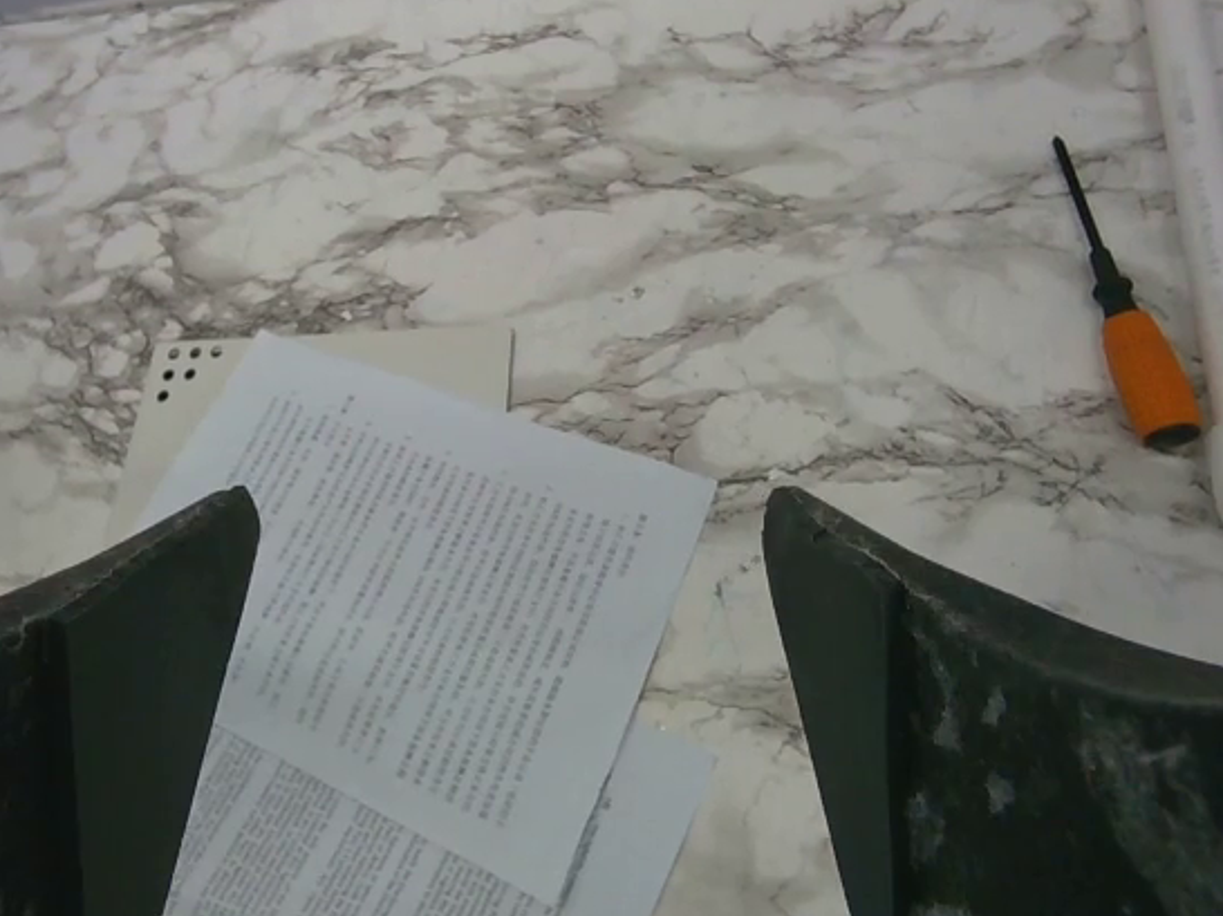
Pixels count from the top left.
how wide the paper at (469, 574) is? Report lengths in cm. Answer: 20.6 centimeters.
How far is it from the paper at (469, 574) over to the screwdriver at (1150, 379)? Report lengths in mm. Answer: 335 millimeters.
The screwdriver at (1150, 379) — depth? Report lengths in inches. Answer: 15.5 inches.
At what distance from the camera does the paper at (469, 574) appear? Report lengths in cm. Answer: 45.7 centimeters.
